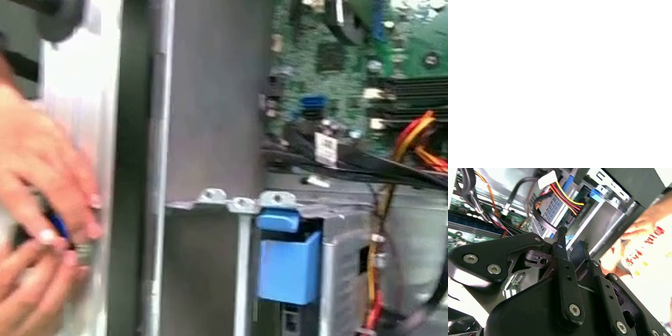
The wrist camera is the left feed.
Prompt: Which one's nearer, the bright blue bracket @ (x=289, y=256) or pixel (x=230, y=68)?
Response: bright blue bracket @ (x=289, y=256)

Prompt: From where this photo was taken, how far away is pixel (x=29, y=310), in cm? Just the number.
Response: 43.1

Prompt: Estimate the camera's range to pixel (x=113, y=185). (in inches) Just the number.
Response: 9.1

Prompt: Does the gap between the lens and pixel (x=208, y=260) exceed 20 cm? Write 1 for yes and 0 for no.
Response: 1

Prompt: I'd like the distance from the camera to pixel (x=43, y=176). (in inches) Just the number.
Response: 17.7

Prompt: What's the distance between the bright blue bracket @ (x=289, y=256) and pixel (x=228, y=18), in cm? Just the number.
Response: 17.9

